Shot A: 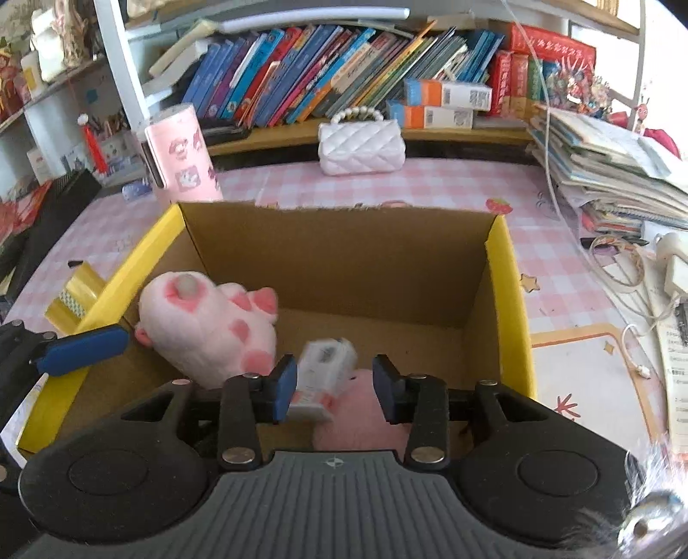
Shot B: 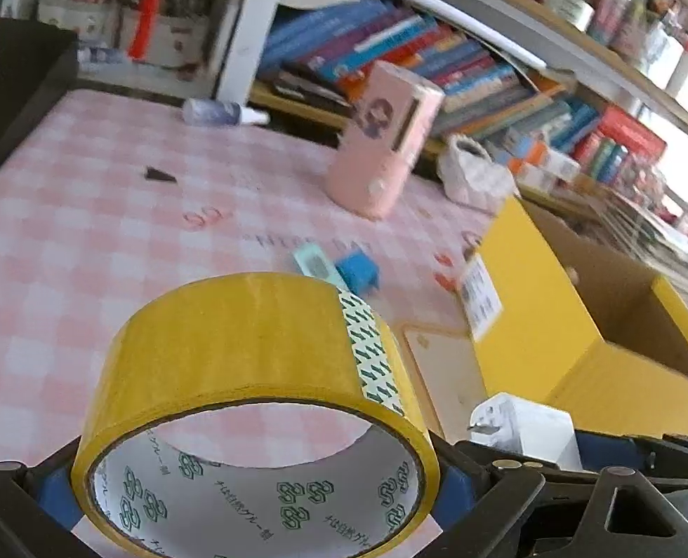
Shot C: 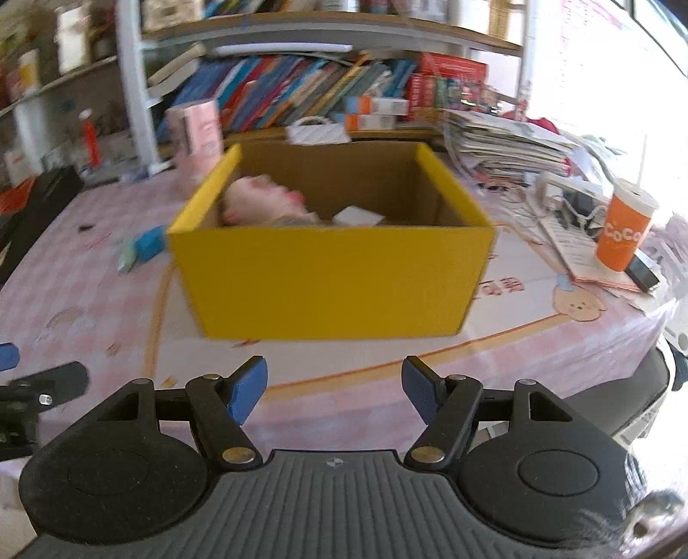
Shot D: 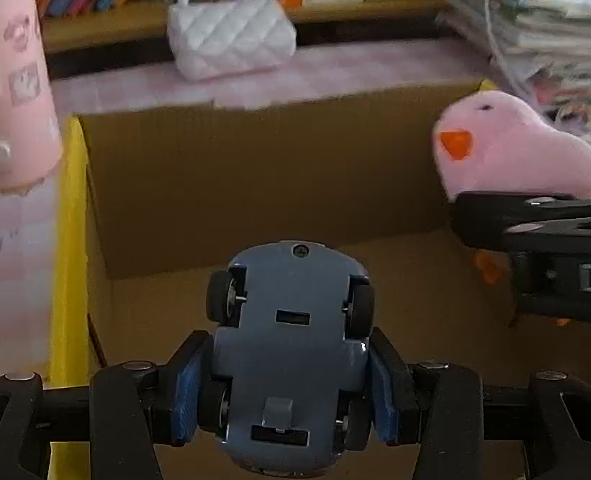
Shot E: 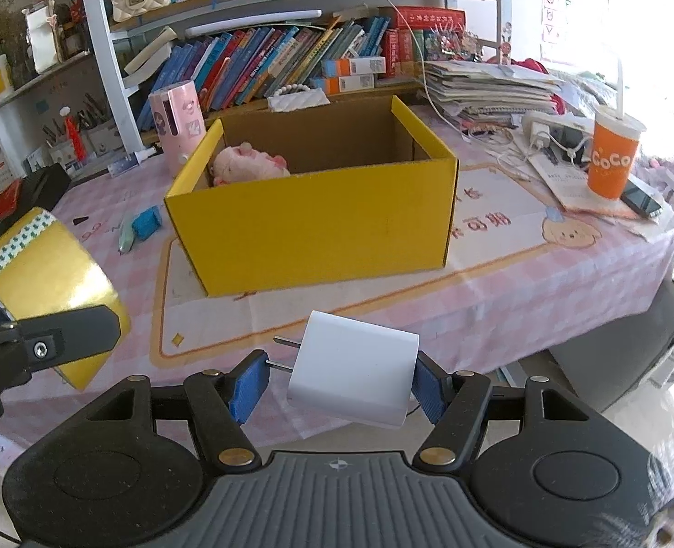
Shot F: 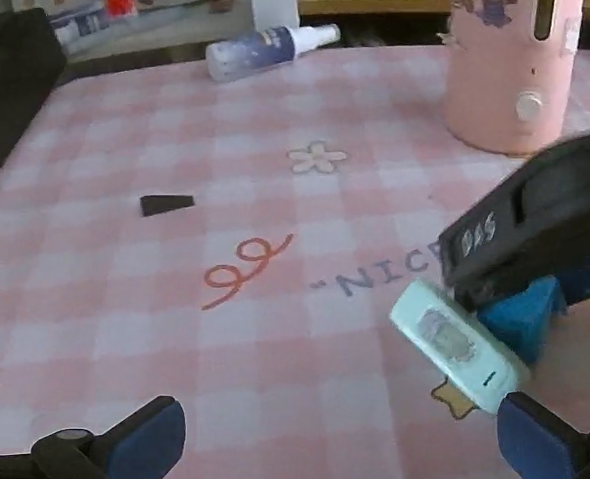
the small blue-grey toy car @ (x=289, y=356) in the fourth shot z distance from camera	12.5 centimetres
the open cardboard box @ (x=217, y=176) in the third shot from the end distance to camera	30.0 centimetres
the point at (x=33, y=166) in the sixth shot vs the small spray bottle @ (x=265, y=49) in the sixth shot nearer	the point at (x=33, y=166) in the sixth shot
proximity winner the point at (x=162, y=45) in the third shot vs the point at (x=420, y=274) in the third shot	the point at (x=420, y=274) in the third shot
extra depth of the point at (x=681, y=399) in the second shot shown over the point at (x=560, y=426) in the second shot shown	11.5 centimetres
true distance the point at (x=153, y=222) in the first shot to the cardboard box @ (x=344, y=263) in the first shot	36.6 centimetres
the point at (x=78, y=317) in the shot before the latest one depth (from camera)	9.7 centimetres
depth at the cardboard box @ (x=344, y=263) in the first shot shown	23.3 centimetres
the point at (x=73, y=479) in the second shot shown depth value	9.4 centimetres
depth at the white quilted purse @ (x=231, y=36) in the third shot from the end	50.8 centimetres
